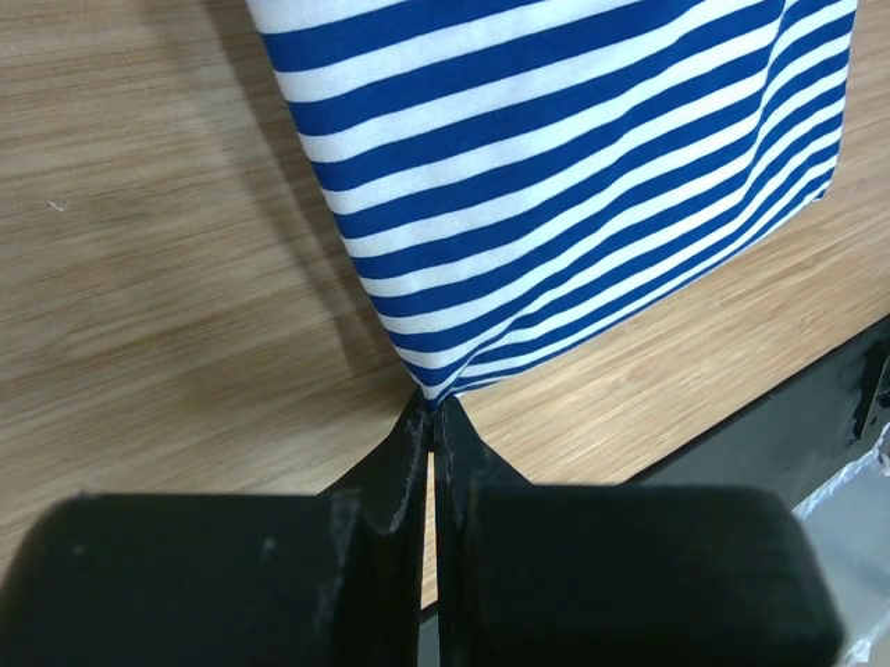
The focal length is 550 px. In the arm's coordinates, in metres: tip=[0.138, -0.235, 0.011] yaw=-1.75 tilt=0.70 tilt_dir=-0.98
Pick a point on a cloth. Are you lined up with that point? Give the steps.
Cloth: at (536, 167)
Going straight down, the gripper lands at: (427, 397)
Offset right in the image ≈ 0.020 m
Offset up in the image ≈ 0.062 m
Image right, in the arm's axes = (cos(yaw), sin(yaw)) = (cos(-1.75), sin(-1.75)) = (-0.178, -0.984)
Image up, in the arm's axes = (-sin(yaw), cos(yaw)) = (0.984, -0.178)
Move = offset right * image right + offset up * image up = 0.020 * (-0.178, -0.984) + 0.062 * (0.984, -0.178) = (0.057, -0.031) m
Target = tip + move = (0.138, -0.235) + (0.057, -0.031) = (0.195, -0.266) m
Length of the move = sqrt(0.057^2 + (-0.031)^2) = 0.065 m
Lined up (within 0.02 m)? 0.065 >= 0.02, so no
